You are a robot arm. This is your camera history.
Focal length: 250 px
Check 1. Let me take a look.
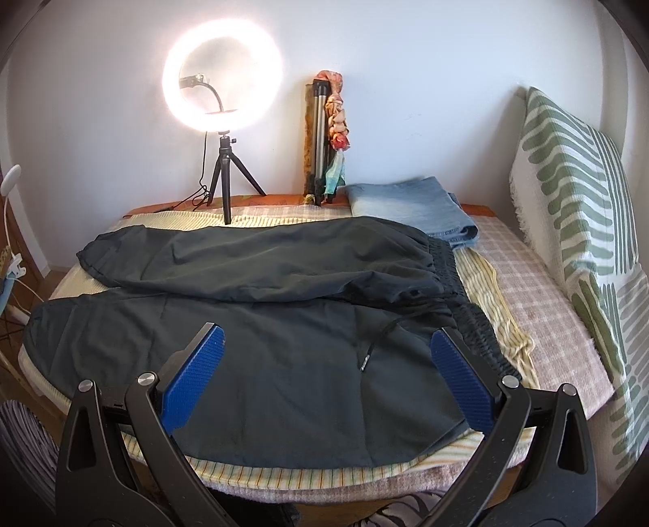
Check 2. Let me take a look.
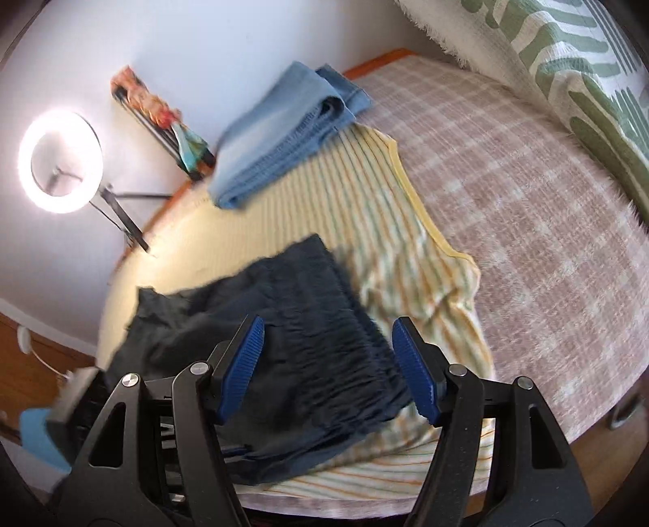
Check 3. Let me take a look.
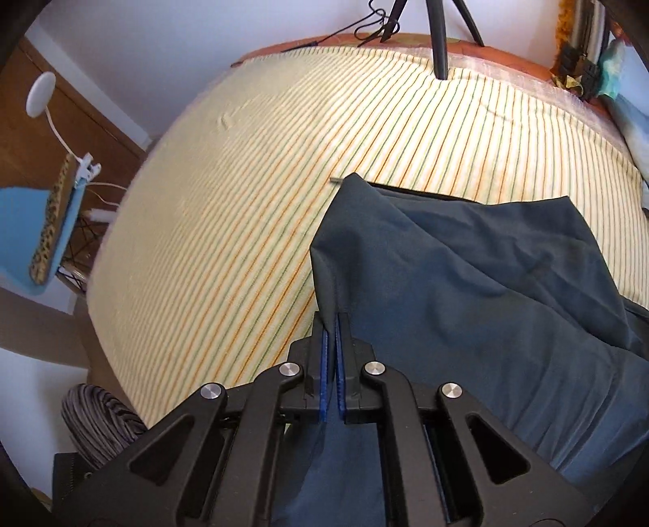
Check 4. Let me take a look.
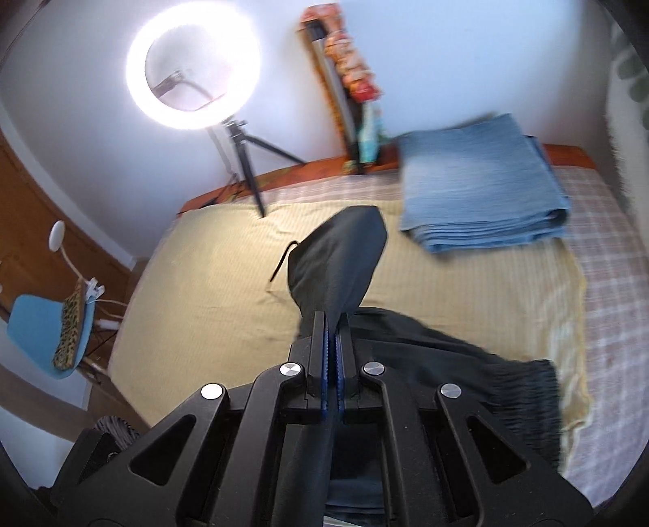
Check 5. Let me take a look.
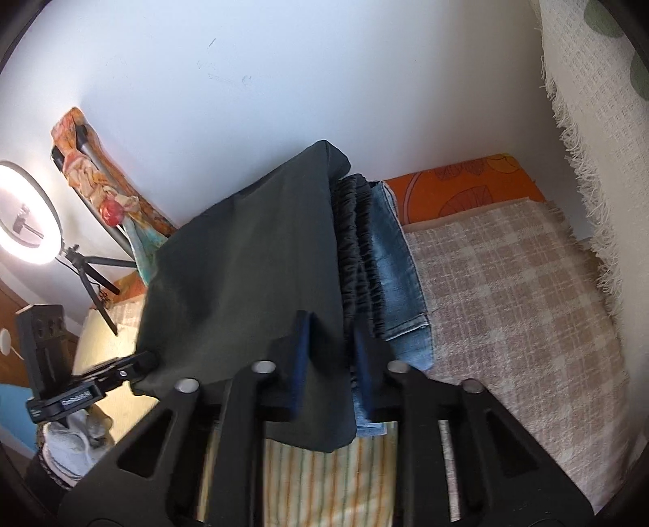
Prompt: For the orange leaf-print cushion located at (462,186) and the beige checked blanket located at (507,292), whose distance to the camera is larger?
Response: the orange leaf-print cushion

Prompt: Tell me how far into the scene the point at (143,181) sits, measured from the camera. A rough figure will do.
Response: approx. 0.28m

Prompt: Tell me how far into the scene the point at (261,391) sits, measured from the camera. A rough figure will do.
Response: approx. 0.07m

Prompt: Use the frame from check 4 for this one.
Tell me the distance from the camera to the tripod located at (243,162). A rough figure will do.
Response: approx. 0.46m

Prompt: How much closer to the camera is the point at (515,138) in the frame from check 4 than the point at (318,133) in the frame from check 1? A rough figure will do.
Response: 0.21m

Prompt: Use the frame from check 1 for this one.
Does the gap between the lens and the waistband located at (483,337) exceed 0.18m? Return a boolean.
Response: true

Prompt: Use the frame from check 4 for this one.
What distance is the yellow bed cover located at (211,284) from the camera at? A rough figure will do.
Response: approx. 0.44m

